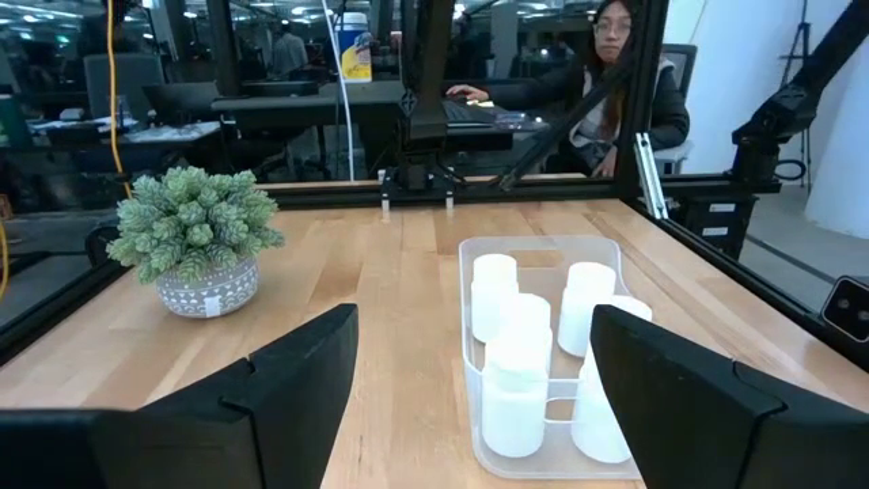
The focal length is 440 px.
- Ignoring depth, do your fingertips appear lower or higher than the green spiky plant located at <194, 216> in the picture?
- lower
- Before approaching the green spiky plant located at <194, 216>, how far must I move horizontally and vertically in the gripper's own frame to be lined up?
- left 225 mm, down 48 mm
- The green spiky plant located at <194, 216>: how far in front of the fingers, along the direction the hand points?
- ~273 mm
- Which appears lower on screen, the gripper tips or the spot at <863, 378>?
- the spot at <863, 378>
